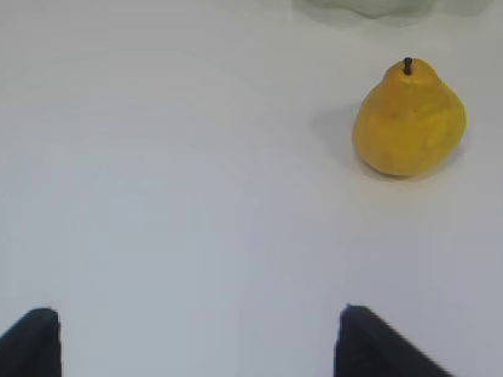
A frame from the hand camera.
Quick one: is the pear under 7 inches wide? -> Yep
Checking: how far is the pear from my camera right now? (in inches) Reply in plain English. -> About 15.1 inches from the camera.
